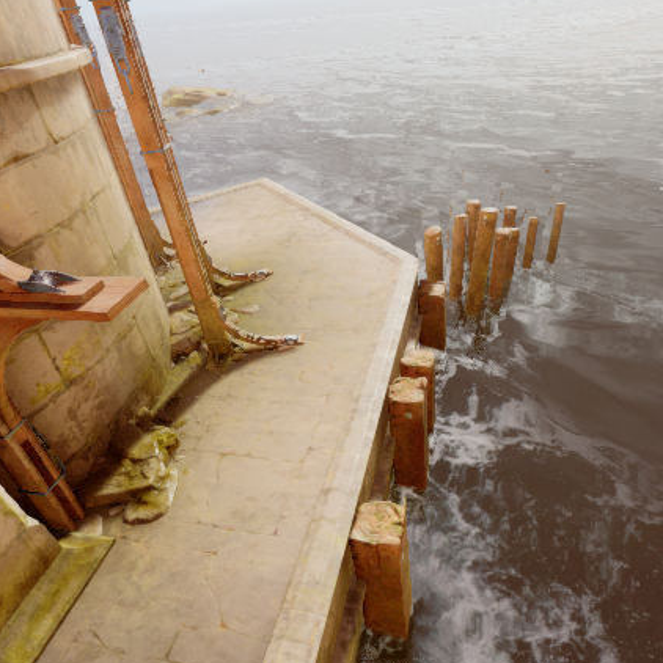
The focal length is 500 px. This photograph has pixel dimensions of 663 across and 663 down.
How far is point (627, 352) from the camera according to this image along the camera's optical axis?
899 centimetres

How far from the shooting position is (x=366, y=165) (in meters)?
20.5

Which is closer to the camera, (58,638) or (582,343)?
(58,638)

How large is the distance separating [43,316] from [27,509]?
249 centimetres

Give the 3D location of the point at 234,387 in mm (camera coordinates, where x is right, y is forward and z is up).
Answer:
(-1086, 5823, -638)

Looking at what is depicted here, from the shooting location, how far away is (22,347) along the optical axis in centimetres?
414

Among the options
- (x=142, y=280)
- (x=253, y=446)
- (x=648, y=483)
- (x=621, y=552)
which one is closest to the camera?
(x=142, y=280)

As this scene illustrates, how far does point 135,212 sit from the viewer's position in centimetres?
819

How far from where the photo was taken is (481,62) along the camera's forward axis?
4026cm

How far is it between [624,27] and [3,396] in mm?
63625

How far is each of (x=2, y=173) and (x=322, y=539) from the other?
367 cm

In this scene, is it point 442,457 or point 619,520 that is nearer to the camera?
point 619,520

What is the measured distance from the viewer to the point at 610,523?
6321mm

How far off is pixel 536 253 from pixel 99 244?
10733mm

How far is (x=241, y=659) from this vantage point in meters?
3.41

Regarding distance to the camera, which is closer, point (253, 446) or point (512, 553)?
point (253, 446)

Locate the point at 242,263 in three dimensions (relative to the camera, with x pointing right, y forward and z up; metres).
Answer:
(-1.46, 8.54, 1.15)

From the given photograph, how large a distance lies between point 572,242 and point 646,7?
75100mm

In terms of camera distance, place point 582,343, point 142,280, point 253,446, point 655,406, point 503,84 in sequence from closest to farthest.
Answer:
point 142,280
point 253,446
point 655,406
point 582,343
point 503,84

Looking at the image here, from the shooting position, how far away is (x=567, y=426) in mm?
7757

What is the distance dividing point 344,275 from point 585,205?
10588 millimetres

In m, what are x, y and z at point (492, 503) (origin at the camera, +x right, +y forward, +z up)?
(2.25, 6.83, -2.38)

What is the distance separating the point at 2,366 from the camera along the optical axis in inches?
138
